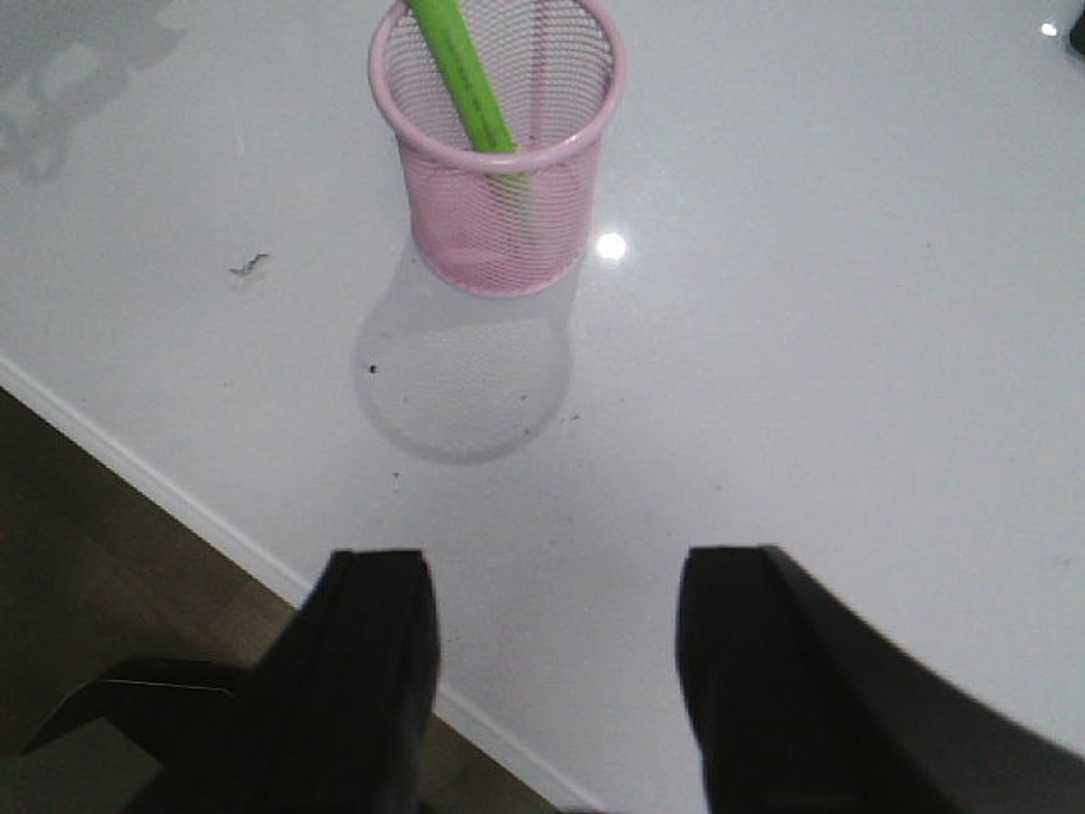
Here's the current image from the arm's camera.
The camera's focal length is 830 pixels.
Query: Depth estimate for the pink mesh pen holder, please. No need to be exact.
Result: Around 32 centimetres
